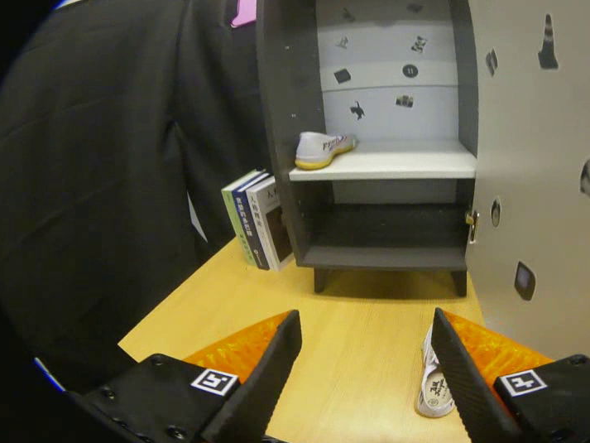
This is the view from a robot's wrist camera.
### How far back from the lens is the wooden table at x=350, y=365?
38.5cm

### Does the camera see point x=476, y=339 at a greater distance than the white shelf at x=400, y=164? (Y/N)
N

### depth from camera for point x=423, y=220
56.4cm

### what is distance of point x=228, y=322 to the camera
54.2cm

